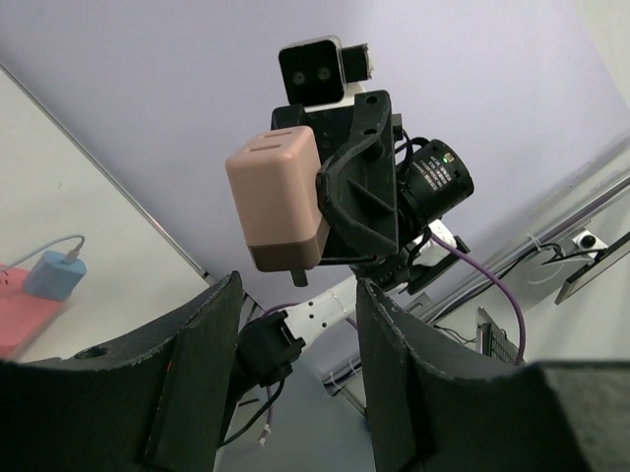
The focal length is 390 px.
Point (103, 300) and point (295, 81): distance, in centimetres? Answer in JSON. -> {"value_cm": 41.5}
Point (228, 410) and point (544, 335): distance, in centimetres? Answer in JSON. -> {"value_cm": 70.4}
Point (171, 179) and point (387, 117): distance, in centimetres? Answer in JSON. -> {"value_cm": 66.7}
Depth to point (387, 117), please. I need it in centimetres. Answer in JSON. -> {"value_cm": 21.4}
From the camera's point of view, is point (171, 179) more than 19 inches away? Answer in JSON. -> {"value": true}
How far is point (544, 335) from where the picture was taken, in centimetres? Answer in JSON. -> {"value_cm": 84.8}
